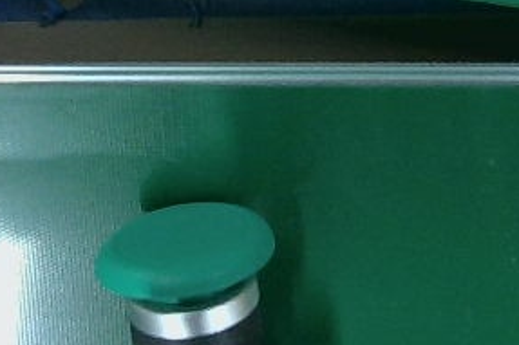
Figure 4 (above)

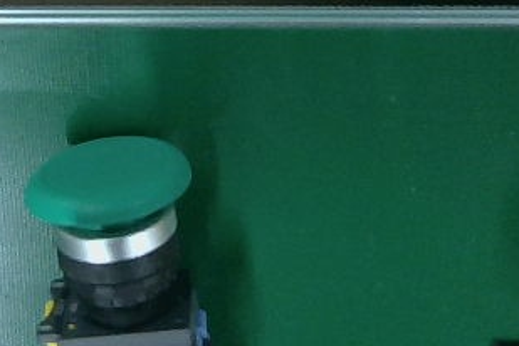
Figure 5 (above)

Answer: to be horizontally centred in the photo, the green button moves right.
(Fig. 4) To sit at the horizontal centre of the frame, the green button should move right.
